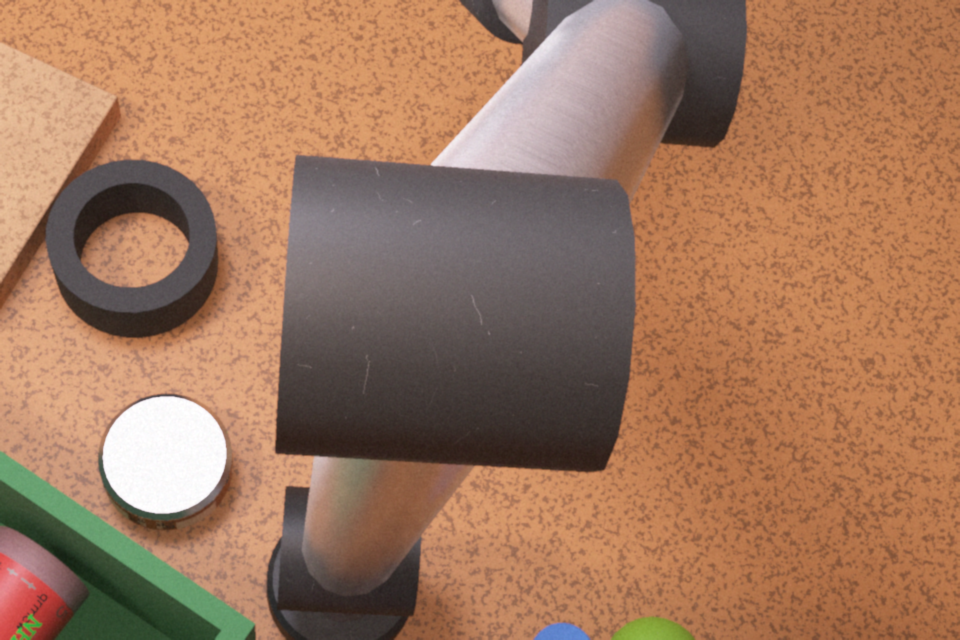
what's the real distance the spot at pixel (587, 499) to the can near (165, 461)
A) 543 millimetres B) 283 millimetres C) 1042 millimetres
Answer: B
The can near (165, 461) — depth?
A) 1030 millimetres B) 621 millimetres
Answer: A
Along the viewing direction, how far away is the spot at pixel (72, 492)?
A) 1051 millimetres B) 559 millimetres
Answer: A
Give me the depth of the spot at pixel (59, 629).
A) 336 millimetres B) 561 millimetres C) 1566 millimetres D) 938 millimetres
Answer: D
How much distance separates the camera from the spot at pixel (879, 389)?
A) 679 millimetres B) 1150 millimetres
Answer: B
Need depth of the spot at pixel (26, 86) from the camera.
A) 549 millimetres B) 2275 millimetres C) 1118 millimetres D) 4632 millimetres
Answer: C
